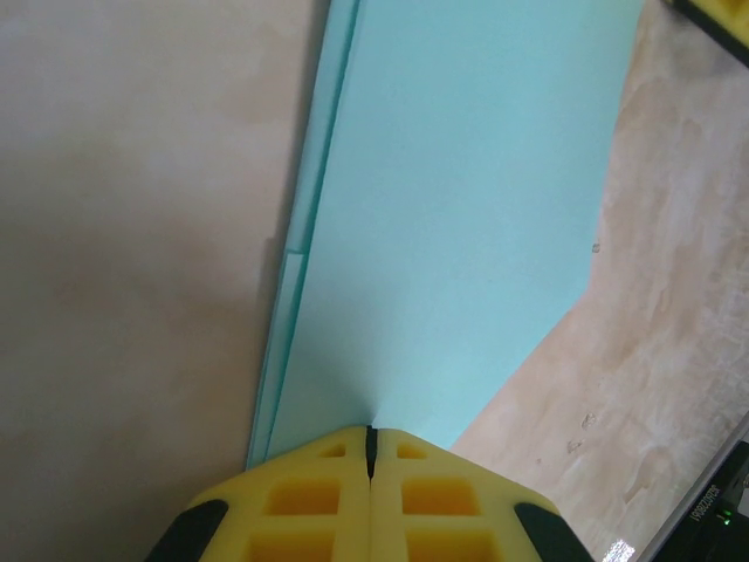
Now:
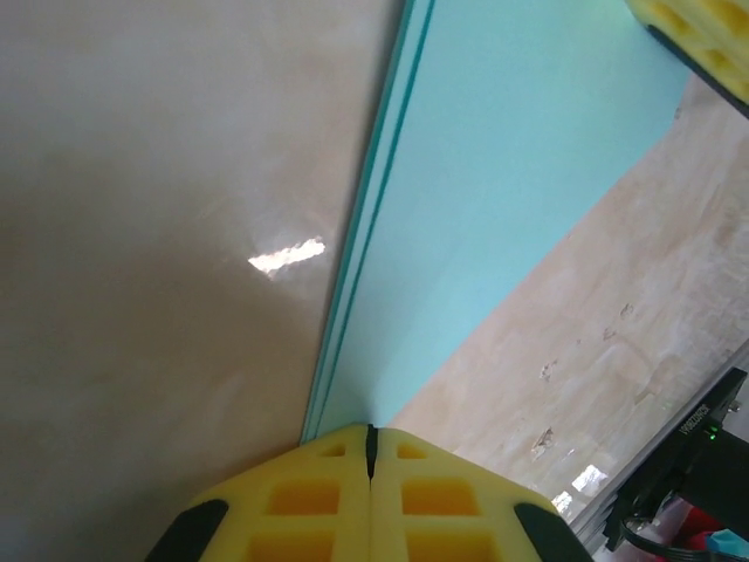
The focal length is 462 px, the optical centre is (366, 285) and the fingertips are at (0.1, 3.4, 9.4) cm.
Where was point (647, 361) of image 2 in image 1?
[628, 459]
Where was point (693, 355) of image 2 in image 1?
[683, 441]
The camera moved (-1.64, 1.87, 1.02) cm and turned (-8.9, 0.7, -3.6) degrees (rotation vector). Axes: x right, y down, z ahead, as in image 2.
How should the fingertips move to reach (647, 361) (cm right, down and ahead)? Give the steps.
In image 1: (628, 459)
Lens distortion: small
Without the rotation = (628, 459) rotated by (8.9, -0.7, 3.6) degrees = (600, 395)
Parallax in x = 600 - 647 = -47 px
Pixels from centre = 600 - 366 = 234 px
Depth = (focal length * move right - pixels from centre * move ahead) / parallax = (462 * (-1.64) - 234 * 1.02) / (-47) = (-757.68 - 238.68) / (-47) = -996.36 / (-47) = 21.2 cm
Right of the camera ~ 13.1 cm
Down from the camera ~ 3.5 cm
From the fingertips = (right, down, depth) - fingertips = (13.1, 3.5, 21.2) - (0.1, 3.4, 9.4) = (13.0, 0.1, 11.8) cm
Would closing now pinch that exact spot? no
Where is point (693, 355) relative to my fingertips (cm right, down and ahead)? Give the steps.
In image 1: (683, 441)
Lens distortion: small
Without the rotation = (683, 441) rotated by (8.9, -0.7, 3.6) degrees = (654, 382)
Parallax in x = 654 - 693 = -39 px
Pixels from centre = 654 - 366 = 288 px
Depth = (focal length * move right - pixels from centre * move ahead) / parallax = (462 * (-1.64) - 288 * 1.02) / (-39) = (-757.68 - 293.76) / (-39) = -1051.44 / (-39) = 27.0 cm
Right of the camera ~ 19.4 cm
Down from the camera ~ 4.2 cm
From the fingertips = (right, down, depth) - fingertips = (19.4, 4.2, 27.0) - (0.1, 3.4, 9.4) = (19.3, 0.8, 17.6) cm
Would closing now pinch that exact spot? no
